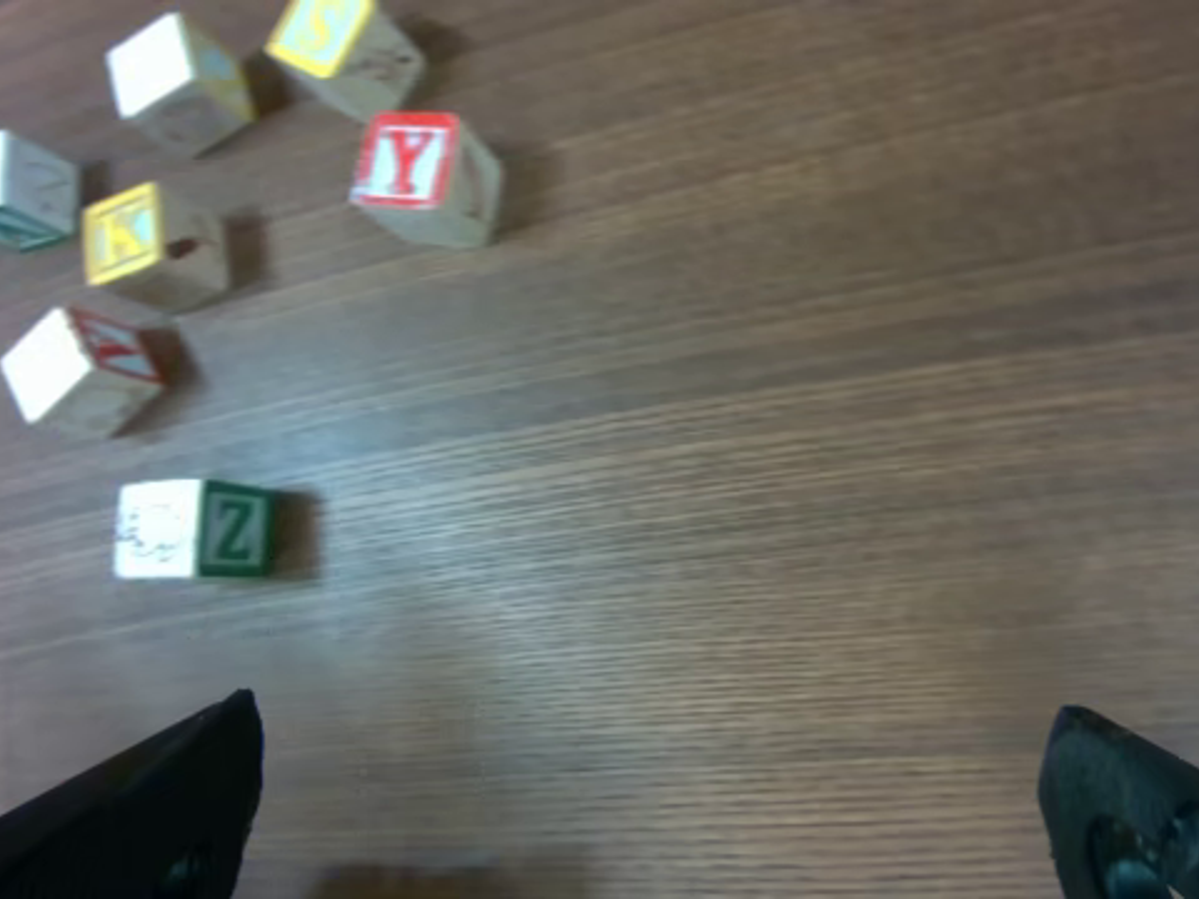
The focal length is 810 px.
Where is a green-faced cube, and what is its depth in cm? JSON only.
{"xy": [196, 525], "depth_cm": 23.8}
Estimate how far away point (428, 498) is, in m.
0.25
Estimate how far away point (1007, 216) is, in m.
0.22
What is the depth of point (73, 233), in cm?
31.2
